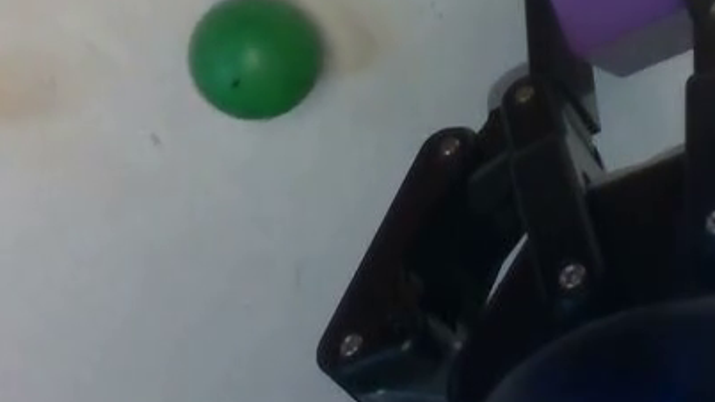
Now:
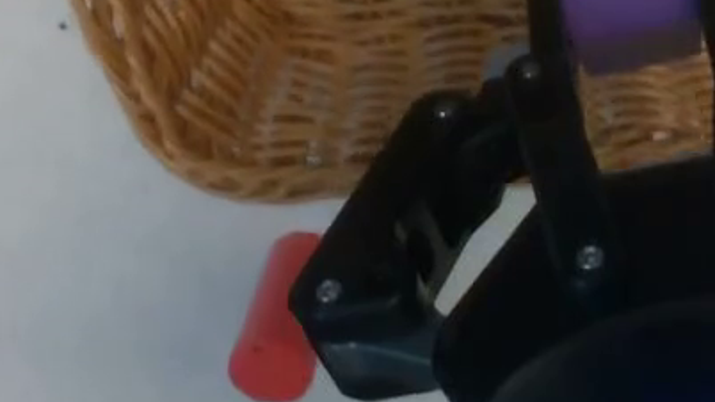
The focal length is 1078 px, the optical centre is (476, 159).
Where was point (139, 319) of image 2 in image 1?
out of view
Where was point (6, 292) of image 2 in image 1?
out of view
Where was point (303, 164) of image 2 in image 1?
out of view
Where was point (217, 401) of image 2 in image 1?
out of view
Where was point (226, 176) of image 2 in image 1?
out of view
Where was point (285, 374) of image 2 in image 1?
out of view
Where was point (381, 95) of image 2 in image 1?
out of view
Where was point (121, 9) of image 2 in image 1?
out of view
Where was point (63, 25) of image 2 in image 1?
out of view
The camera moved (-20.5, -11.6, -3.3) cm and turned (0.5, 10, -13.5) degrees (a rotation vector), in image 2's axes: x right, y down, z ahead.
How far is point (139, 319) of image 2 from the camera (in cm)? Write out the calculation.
In image 1: out of view, so can't triangulate
Estimated depth ~ 43.4 cm
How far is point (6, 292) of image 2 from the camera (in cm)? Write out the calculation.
In image 1: out of view, so can't triangulate
Estimated depth ~ 43.1 cm
